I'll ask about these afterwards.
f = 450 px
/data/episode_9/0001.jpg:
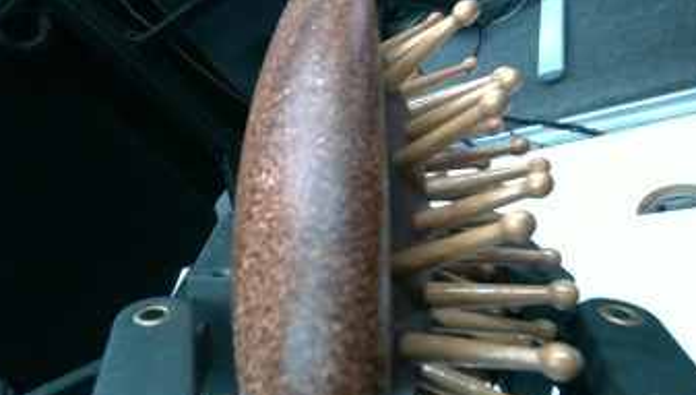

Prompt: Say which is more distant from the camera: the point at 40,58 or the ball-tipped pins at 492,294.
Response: the point at 40,58

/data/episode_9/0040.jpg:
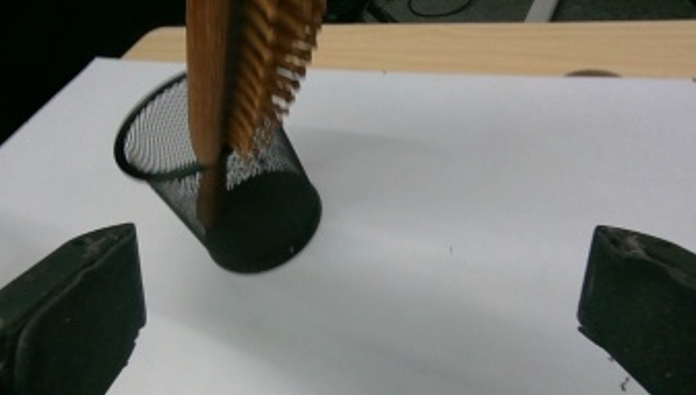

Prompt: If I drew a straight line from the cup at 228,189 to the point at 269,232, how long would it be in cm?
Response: 4.3 cm

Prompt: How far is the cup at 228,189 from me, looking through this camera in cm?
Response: 22.3 cm

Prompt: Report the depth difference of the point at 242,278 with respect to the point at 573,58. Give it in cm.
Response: -7.7 cm

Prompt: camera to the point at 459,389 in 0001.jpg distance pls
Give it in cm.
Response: 7.0 cm

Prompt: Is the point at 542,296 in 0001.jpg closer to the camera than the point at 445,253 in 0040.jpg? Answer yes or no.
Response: yes

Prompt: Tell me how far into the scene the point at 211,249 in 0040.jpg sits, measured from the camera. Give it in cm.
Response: 27.0 cm

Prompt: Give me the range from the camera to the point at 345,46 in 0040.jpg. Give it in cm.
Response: 44.3 cm

